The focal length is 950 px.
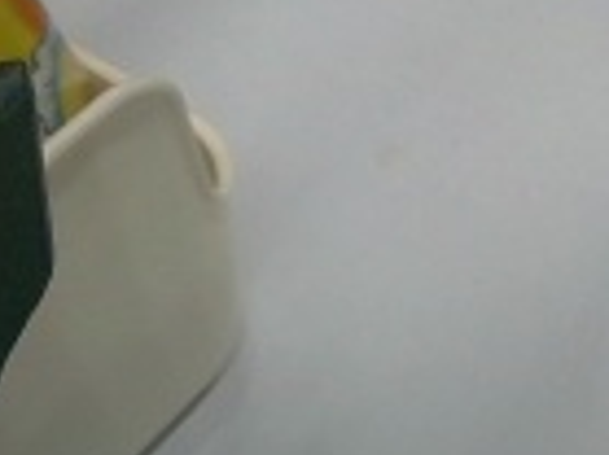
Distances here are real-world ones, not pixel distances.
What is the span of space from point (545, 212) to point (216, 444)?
95mm

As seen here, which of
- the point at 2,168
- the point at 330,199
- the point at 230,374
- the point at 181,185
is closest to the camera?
the point at 2,168

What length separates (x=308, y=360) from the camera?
20.9 cm

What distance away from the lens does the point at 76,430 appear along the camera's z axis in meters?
0.171

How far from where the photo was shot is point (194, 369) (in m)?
0.196

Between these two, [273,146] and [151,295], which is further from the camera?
[273,146]

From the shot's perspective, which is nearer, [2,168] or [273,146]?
[2,168]

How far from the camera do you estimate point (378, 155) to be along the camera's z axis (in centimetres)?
24.7

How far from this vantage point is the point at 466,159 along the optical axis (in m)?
0.242

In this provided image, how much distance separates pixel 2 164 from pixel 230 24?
205 mm

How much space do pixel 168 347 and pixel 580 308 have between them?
3.58 inches

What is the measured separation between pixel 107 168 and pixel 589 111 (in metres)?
0.153

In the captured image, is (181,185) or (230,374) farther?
(230,374)

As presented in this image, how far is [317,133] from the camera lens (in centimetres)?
25.5

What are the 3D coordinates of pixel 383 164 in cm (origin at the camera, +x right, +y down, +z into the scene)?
(2.1, -1.7, 24.5)

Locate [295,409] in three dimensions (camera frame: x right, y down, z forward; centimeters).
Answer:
(-0.2, 3.8, 20.1)

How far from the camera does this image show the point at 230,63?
10.94 inches

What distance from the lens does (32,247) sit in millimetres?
100

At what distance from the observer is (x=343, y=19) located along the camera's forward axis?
28.6cm

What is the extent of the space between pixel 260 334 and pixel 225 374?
1.2 centimetres

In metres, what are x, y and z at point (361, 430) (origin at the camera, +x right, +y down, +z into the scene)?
(0.012, 0.041, 0.196)

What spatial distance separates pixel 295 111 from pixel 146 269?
11.0cm

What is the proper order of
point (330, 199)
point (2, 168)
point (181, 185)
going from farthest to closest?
1. point (330, 199)
2. point (181, 185)
3. point (2, 168)
